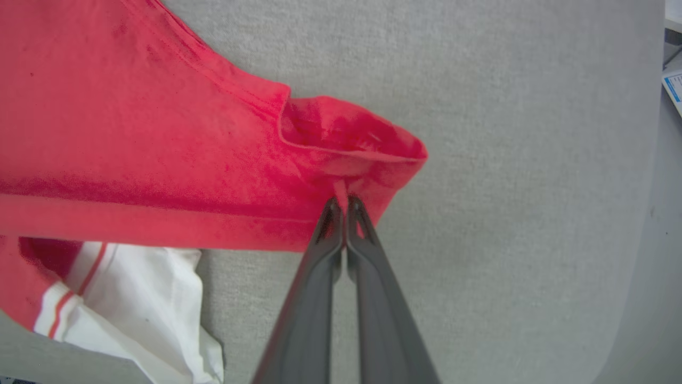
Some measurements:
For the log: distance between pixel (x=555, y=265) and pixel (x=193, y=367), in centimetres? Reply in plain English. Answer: Taking depth into account, pixel (x=555, y=265) and pixel (x=193, y=367) are 27.4 cm apart.
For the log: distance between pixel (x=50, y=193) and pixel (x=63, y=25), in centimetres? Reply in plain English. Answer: Taking depth into account, pixel (x=50, y=193) and pixel (x=63, y=25) are 10.5 cm apart.
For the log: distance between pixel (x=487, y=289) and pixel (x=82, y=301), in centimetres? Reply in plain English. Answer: Taking depth into account, pixel (x=487, y=289) and pixel (x=82, y=301) are 26.6 cm apart.
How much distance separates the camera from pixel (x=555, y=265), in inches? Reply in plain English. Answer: The range from the camera to pixel (x=555, y=265) is 7.9 in.
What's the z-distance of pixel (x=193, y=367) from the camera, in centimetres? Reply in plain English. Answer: From the viewpoint of this photo, pixel (x=193, y=367) is 16.2 cm away.
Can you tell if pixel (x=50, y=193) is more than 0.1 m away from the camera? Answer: yes
